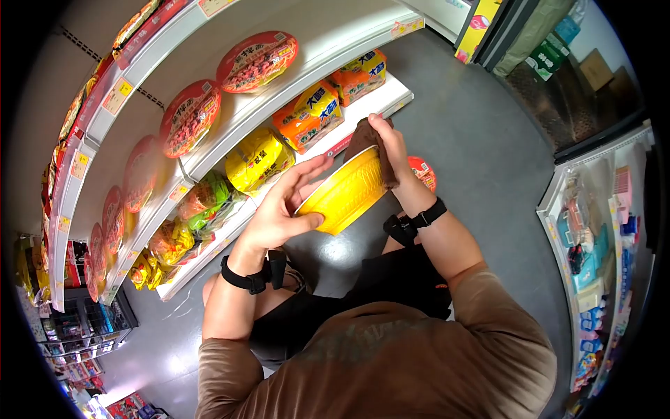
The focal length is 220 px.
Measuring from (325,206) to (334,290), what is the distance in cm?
65.1

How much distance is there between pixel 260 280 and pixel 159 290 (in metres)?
0.87

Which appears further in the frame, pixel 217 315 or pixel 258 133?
pixel 258 133

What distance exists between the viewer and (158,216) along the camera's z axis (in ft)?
1.31

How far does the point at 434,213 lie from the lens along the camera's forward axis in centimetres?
33.1

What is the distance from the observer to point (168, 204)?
0.41 m

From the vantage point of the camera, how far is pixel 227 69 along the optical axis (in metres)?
0.36

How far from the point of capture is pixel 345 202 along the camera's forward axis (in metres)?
0.28

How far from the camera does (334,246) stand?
0.85m

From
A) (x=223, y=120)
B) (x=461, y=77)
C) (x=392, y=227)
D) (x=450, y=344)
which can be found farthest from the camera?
(x=461, y=77)

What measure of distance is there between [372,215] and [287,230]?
0.61m

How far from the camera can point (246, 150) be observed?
2.105 feet

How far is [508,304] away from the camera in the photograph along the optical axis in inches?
7.60

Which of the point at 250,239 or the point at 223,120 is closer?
the point at 250,239

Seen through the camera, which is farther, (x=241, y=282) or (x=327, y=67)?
(x=327, y=67)

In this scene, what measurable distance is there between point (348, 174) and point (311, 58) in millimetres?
324

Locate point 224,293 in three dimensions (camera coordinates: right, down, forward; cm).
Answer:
(-16.7, 14.4, 27.7)

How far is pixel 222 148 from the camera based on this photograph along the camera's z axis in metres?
0.42

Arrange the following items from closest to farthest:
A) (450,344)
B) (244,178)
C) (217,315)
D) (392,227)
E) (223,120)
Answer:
(450,344)
(217,315)
(392,227)
(223,120)
(244,178)

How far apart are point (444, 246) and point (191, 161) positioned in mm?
539

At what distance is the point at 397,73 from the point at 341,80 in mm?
645

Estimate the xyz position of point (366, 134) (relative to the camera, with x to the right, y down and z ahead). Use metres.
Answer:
(0.052, -0.103, 0.328)

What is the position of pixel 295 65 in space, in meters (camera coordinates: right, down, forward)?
(-0.084, -0.303, 0.412)
